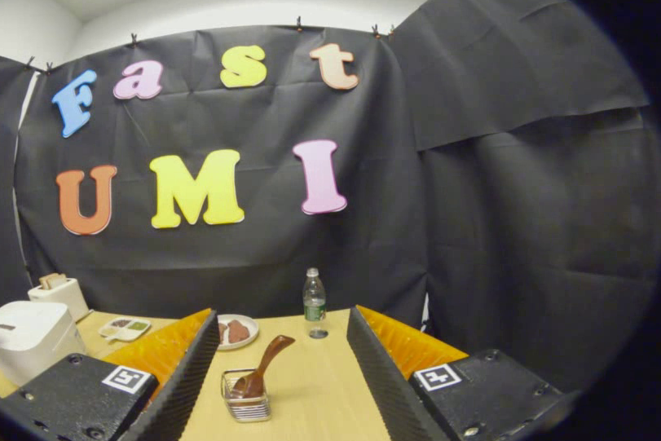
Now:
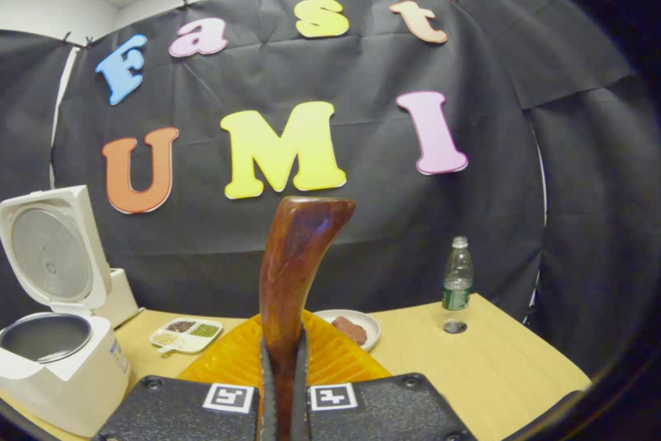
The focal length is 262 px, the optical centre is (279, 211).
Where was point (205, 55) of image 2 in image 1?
[142, 99]
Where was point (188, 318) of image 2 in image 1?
[126, 317]
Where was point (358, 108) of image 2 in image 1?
[260, 155]
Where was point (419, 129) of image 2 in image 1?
[307, 175]
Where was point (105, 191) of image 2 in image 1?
[59, 215]
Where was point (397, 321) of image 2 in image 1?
[276, 326]
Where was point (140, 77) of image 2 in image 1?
[88, 114]
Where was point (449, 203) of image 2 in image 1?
[332, 235]
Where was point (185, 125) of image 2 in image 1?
[122, 163]
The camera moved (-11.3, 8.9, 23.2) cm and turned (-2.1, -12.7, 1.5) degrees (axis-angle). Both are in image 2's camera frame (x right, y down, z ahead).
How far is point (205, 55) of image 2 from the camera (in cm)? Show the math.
Same point in image 1: (142, 99)
Lens distortion: too large to triangulate
Depth by eye: about 78.8 cm
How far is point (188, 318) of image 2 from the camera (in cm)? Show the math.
Same point in image 1: (126, 317)
Lens distortion: too large to triangulate
Depth by eye: about 65.7 cm
